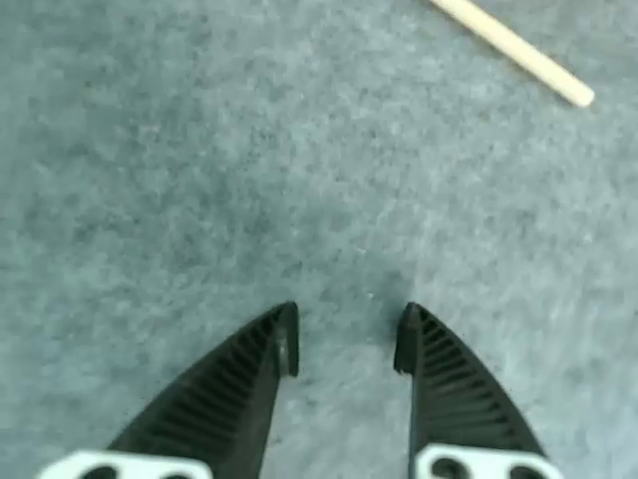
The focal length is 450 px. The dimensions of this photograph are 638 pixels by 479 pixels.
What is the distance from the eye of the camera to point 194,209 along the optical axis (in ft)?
0.433

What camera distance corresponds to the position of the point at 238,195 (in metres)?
0.133

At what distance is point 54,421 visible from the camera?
130mm

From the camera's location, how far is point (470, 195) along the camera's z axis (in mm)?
141

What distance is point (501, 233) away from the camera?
143 millimetres

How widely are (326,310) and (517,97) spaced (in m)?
0.089

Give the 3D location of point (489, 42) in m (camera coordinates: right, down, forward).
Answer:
(0.048, -0.060, 0.138)

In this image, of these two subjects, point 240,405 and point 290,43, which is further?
point 290,43

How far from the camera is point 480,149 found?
14.1 cm

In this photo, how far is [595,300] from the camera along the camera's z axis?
0.148m

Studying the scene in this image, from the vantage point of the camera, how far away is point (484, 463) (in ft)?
0.248

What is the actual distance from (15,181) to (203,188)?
0.051 metres

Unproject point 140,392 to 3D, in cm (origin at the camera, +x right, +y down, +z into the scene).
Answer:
(-5.6, 4.5, 13.3)

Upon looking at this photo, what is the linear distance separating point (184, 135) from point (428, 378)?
0.094 m

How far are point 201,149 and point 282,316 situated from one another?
55 mm

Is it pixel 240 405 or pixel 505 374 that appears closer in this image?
pixel 240 405

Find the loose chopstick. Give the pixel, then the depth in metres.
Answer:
(513, 52), 0.138 metres
